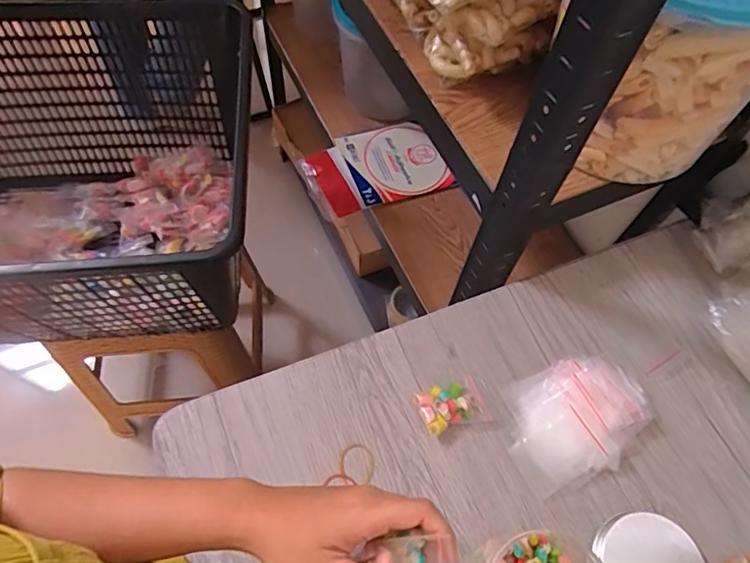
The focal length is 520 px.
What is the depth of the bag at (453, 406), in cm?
49.1
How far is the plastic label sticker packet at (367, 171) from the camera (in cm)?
98.2
